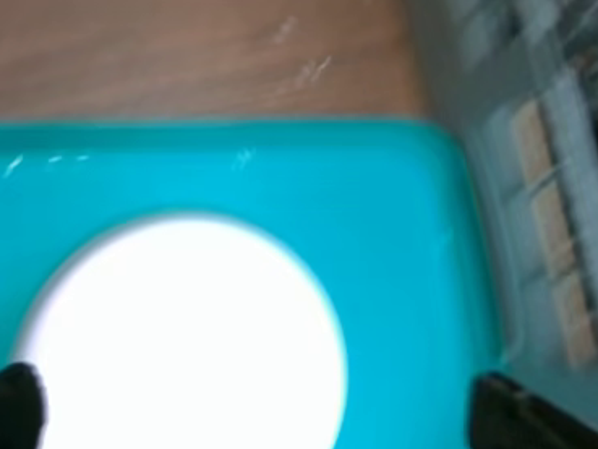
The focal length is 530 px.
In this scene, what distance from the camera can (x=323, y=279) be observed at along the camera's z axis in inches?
13.14

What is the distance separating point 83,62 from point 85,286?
13.6cm

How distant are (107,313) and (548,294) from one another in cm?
25.2

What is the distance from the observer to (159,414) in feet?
0.877

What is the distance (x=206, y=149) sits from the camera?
1.039 ft

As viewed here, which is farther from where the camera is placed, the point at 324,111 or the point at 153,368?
the point at 324,111

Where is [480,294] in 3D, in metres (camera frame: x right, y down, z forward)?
(0.120, 0.046, 0.363)

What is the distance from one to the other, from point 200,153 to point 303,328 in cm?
12.0

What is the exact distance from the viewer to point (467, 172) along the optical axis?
0.363m

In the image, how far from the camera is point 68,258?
0.904 ft

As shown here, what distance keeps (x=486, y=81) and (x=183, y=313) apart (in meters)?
0.236

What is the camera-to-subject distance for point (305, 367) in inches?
11.62

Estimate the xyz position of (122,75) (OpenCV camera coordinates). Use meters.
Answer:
(-0.107, -0.090, 0.309)

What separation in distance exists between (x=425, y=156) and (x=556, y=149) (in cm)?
8.8

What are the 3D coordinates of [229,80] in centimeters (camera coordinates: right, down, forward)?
(-4.6, -9.3, 33.5)

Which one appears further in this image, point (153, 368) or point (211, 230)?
point (211, 230)

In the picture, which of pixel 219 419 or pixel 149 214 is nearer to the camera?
pixel 219 419

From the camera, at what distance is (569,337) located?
0.317 m

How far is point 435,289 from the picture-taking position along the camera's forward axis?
1.196 ft

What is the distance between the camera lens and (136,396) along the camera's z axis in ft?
0.868

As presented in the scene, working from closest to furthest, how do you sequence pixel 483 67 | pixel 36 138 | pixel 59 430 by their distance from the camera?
1. pixel 59 430
2. pixel 36 138
3. pixel 483 67

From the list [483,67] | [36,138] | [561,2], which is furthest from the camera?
[561,2]

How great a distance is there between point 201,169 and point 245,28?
106 millimetres
